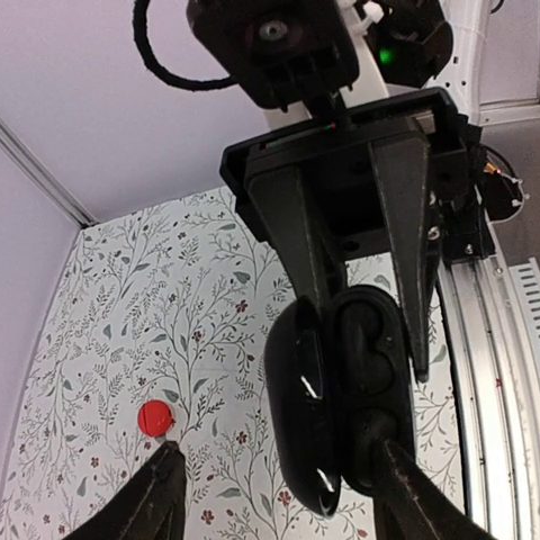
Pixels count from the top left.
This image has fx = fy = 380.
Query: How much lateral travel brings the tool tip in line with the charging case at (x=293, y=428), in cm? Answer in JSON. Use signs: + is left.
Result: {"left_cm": -0.4}
